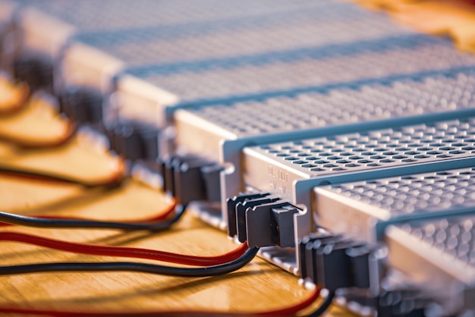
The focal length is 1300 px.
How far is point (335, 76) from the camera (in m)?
0.531
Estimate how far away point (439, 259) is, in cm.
34.6
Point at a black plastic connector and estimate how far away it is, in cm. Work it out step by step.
Location: (335, 261)
Opposite edges: (300, 251), (369, 271)
Apparent size = sqrt((369 - 300)**2 + (271 - 251)**2) = 72 px
Physical size ~ 2.1 cm
Distance = focal length * physical size / apparent size = 1300 * 2.1 / 72 = 37.9 cm
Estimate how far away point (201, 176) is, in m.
0.459
